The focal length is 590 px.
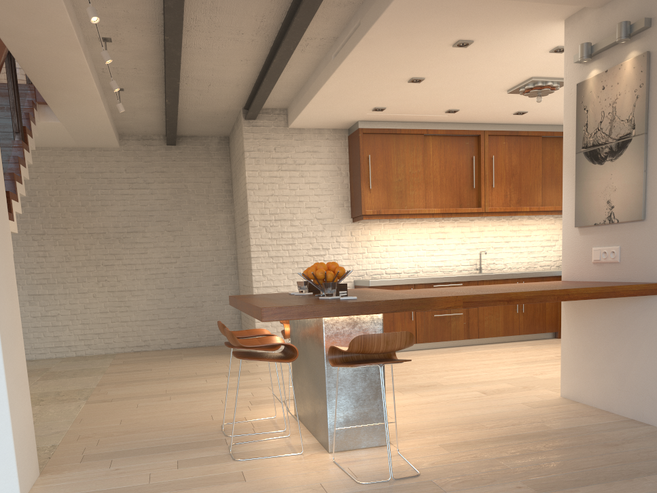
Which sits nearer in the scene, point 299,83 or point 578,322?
point 578,322

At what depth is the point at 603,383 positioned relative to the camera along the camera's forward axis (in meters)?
4.11

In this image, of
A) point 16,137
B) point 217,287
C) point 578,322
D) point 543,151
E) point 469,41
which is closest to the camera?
point 578,322

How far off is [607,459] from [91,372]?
574 cm

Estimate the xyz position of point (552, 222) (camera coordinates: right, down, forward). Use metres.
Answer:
(3.19, -0.34, 8.60)

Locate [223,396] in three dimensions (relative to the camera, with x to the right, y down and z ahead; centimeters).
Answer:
(-93, 133, 515)

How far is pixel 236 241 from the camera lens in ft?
29.4

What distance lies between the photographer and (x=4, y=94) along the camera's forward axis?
226 inches

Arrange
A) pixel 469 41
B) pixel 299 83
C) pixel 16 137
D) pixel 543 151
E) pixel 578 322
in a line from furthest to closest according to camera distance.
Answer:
pixel 543 151
pixel 299 83
pixel 16 137
pixel 469 41
pixel 578 322

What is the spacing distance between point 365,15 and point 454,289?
2.19 metres

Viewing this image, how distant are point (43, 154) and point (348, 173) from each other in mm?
4150

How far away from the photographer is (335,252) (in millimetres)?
7757

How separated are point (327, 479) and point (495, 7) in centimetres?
338

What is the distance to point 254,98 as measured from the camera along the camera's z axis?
7.03 metres

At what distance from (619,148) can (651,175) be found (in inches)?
12.9

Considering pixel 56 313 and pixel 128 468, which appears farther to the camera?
pixel 56 313

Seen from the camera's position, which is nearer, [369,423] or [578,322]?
[369,423]

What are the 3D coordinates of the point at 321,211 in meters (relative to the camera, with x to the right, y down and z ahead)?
(-0.09, -0.42, 7.73)

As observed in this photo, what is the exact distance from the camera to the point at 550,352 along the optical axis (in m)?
6.76

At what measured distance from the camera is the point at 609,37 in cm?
413

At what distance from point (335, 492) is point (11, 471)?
5.30 feet

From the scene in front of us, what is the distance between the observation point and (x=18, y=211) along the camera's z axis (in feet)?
18.0

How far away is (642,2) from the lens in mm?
3934
